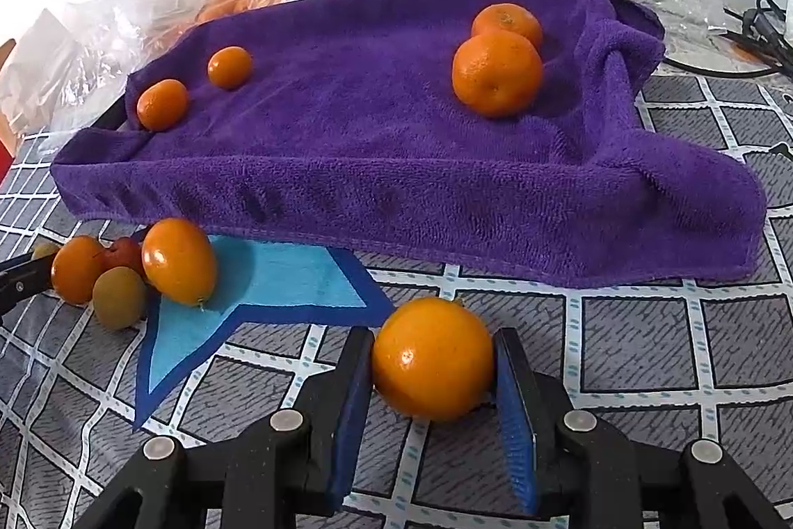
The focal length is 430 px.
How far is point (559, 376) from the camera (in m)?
0.118
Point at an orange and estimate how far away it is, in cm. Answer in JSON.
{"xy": [432, 359], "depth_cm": 10.0}
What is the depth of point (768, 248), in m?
0.129
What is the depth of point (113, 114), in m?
0.242
